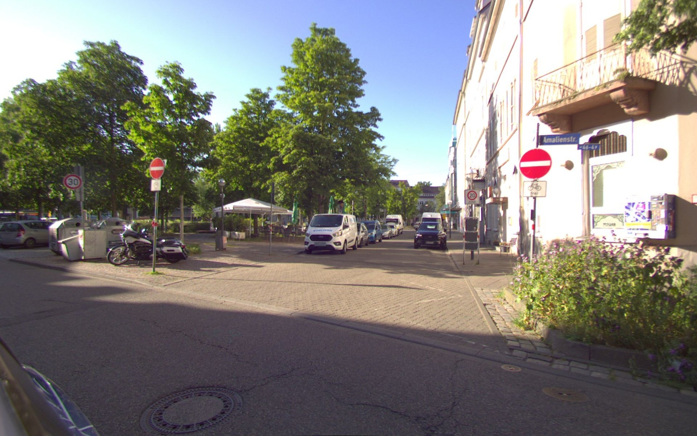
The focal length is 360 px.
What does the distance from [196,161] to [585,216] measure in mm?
14162

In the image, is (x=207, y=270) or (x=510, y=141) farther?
(x=510, y=141)

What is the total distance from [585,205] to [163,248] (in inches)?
524

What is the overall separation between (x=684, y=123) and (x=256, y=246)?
16738mm

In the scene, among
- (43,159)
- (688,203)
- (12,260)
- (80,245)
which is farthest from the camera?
(43,159)

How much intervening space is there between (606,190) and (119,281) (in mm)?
13372

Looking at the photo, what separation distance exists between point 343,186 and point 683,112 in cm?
2213

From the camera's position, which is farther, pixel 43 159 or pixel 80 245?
pixel 43 159

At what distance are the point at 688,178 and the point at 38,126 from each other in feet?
81.4

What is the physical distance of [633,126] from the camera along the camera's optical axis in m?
9.30

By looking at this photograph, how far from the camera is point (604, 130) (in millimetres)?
10271

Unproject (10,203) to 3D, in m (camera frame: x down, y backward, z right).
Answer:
(-1.18, -32.93, -30.21)

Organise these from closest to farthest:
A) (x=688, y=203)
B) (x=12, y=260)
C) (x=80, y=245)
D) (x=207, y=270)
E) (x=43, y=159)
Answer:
(x=688, y=203) < (x=207, y=270) < (x=80, y=245) < (x=12, y=260) < (x=43, y=159)

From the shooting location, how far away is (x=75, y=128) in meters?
18.1

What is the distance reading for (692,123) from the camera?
8236mm

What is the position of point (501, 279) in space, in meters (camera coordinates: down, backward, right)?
(1.54, -9.12, 3.98)

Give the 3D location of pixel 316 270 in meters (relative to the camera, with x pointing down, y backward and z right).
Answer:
(1.55, -10.80, -0.78)

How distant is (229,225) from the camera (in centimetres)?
2626

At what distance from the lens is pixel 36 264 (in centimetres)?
1309

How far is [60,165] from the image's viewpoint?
20153 mm

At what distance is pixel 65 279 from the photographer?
9.35 meters

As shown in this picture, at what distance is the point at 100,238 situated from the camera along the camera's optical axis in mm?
13168

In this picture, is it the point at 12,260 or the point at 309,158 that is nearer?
the point at 12,260
